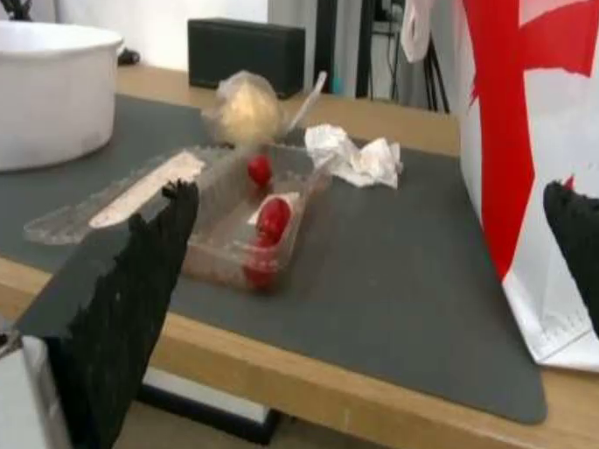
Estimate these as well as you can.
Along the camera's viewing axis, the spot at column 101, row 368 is 8 cm out.
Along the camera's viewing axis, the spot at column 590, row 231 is 10 cm out.
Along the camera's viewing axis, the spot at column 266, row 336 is 27 cm out.
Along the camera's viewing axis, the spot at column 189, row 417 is 127 cm out.
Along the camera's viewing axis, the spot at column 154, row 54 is 102 cm out.
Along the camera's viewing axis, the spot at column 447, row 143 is 62 cm out.
